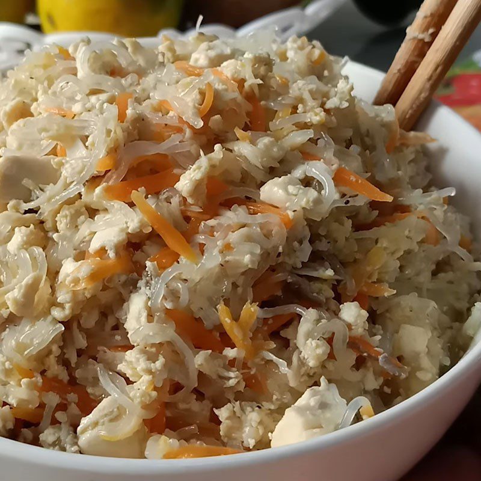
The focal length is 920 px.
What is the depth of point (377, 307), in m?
0.322
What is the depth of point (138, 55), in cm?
37.1
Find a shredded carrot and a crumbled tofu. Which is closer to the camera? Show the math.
Shredded carrot: at (143, 182), depth ≈ 31.1 cm
Crumbled tofu: at (311, 415), depth ≈ 28.1 cm
Comparison: 28.1 < 31.1
Closer to the camera: crumbled tofu
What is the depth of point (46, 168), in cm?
32.1
